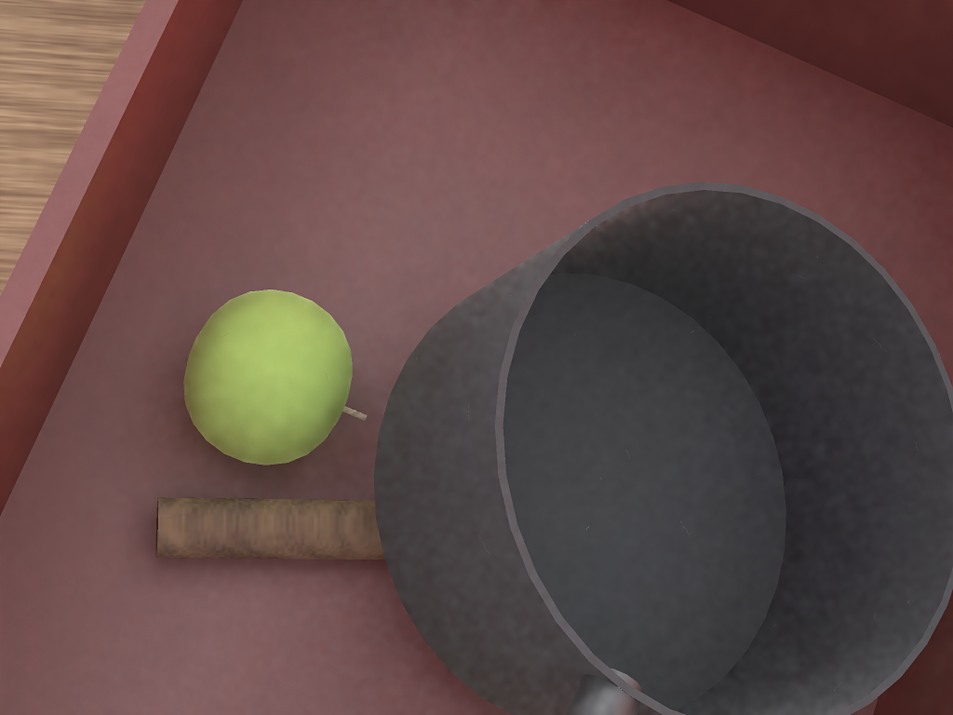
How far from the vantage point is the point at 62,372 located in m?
0.737

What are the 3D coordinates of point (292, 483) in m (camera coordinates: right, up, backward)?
(-0.078, -0.054, -0.759)

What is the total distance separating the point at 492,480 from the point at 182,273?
0.776 feet

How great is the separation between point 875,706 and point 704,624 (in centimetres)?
10.1

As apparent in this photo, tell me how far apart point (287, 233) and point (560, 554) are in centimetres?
19.2

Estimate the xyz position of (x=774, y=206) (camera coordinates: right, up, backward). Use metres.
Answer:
(0.112, 0.057, -0.668)

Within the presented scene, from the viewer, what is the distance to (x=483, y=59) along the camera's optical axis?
2.732ft

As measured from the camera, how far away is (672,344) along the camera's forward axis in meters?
0.765

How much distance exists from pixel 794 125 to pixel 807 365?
164 millimetres

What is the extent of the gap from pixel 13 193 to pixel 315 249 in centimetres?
13.2

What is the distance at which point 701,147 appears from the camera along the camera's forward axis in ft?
2.767

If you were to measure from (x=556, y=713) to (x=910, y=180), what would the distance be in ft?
1.131

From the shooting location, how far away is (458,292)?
798mm

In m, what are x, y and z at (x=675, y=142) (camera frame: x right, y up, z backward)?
(0.094, 0.101, -0.841)

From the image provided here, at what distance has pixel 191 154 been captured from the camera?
0.790m

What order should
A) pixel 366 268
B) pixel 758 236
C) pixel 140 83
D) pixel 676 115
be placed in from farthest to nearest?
1. pixel 676 115
2. pixel 366 268
3. pixel 758 236
4. pixel 140 83

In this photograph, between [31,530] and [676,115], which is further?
[676,115]

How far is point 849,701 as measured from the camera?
2.091ft

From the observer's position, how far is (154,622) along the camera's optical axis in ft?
2.402

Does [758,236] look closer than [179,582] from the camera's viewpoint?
Yes

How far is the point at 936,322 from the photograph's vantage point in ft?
2.768

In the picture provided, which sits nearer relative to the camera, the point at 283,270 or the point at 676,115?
the point at 283,270

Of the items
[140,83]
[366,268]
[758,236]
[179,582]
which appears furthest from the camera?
[366,268]
